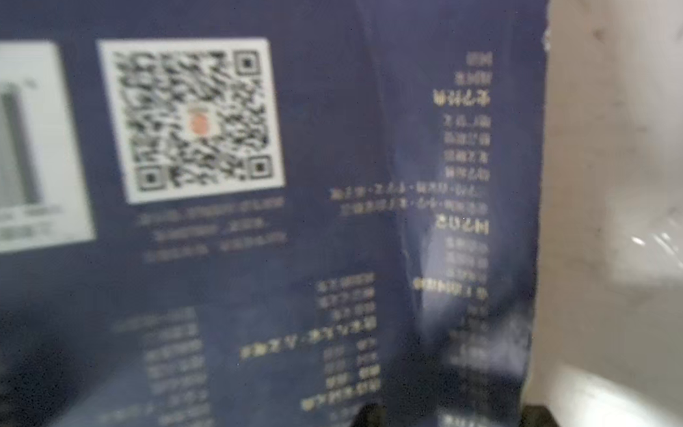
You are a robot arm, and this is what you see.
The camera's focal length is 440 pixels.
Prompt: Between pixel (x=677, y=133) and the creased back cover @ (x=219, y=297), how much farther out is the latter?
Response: 2.6 cm

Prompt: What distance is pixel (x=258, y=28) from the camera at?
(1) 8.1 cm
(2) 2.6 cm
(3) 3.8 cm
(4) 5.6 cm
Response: 1

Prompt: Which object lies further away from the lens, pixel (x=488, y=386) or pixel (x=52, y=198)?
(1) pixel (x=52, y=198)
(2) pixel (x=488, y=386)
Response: 2

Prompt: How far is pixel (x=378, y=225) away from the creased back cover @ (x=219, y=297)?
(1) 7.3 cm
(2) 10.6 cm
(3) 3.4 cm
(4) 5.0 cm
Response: 3

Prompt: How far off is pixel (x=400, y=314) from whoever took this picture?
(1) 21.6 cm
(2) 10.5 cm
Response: 2

